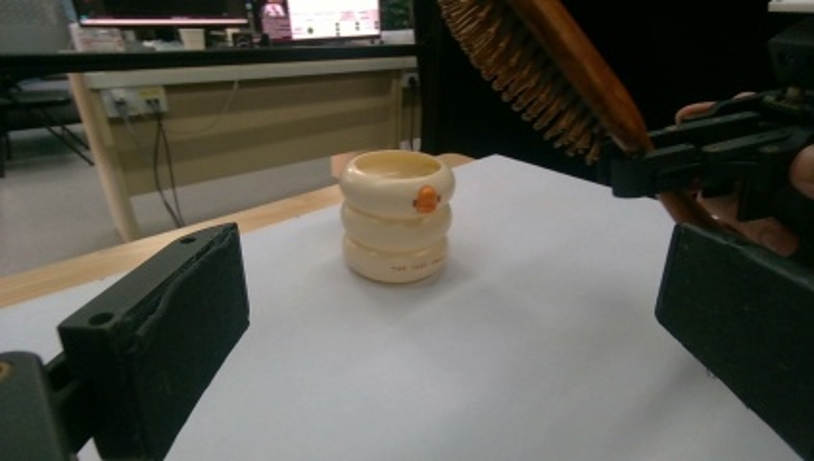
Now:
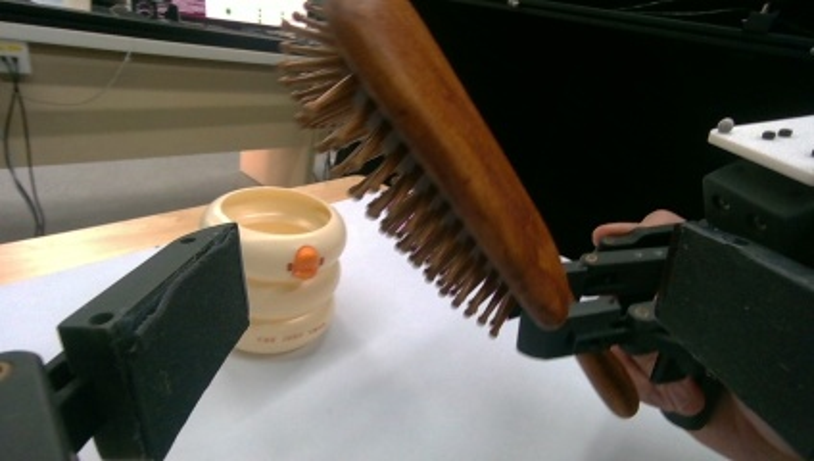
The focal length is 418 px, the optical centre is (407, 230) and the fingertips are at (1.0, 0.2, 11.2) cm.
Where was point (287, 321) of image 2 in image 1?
[413, 254]
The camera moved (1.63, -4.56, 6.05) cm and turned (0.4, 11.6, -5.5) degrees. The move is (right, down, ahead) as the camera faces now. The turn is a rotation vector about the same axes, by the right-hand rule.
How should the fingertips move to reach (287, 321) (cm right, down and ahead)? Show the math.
Same point in image 1: (413, 254)
Lens distortion: small
Corrected for the turn = (413, 254) rotated by (-0.4, -11.6, 5.5) degrees = (325, 254)
Shift in y = 254 − 321 = -67 px
Pixels from centre = 254 − 230 = 24 px
Depth = (focal length × move down − pixels from centre × move ahead) / shift = (418 × (-4.56) − 24 × 6.05) / (-67) = (-1906.08 − 145.2) / (-67) = -2051.28 / (-67) = 30.6 cm
Right of the camera = (x − centre x) × depth / focal length = (287 − 407) × 30.6 / 418 = -8.8 cm
Down from the camera = (y − centre y) × depth / focal length = (321 − 230) × 30.6 / 418 = 6.7 cm
Offset = (right, down, depth) − fingertips = (-8.8, 6.7, 30.6) − (1.0, 0.2, 11.2) = (-9.8, 6.5, 19.4) cm
Would closing now pinch that exact spot? no
